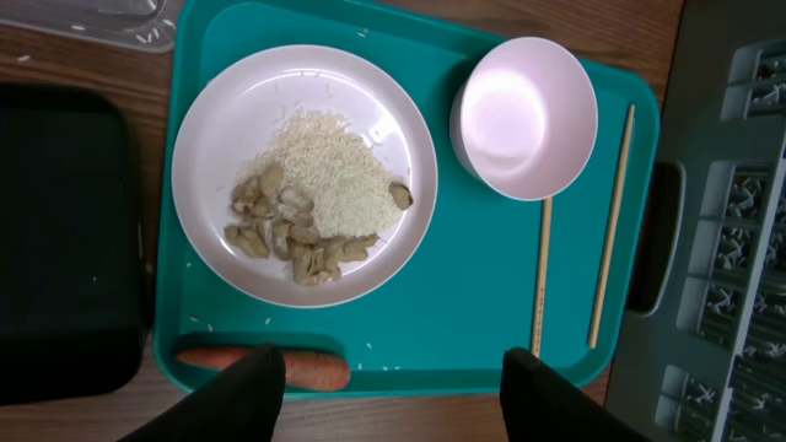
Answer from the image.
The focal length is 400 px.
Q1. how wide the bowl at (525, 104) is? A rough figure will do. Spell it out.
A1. eleven centimetres

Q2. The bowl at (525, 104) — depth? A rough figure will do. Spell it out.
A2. thirty-four centimetres

